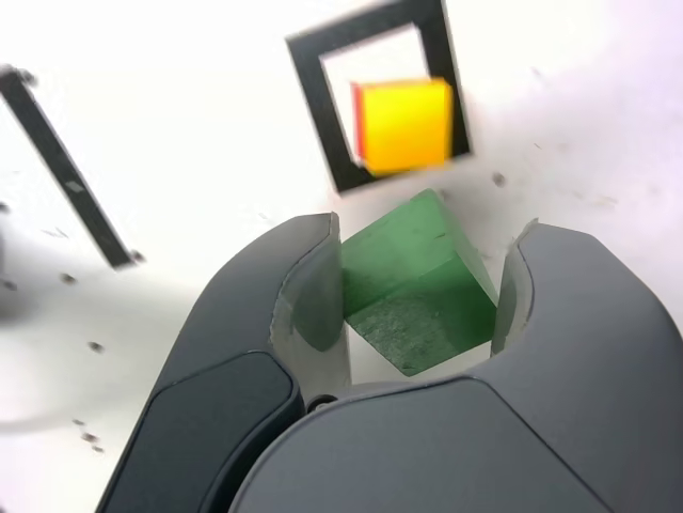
Input: Between the surface at 352,79 and the surface at 462,226, which is at greater depth?
Output: The surface at 462,226
Input: distance camera the surface at 624,169
(Unit: centimeters)
Output: 28.6 centimetres
Input: How far is the surface at 294,146 located from the surface at 410,36? (Unit: centimeters)
Output: 10.0 centimetres
Input: How far is the surface at 410,36 from me, looking through this camera? (Unit: centimeters)
Output: 25.4 centimetres
Input: Could you estimate how far the surface at 326,207 is from the camera? (Unit: centimeters)
Output: 30.3 centimetres
Input: Please tell me the depth of the surface at 294,146 as seen from the camera. (Unit: centimeters)
Output: 28.4 centimetres
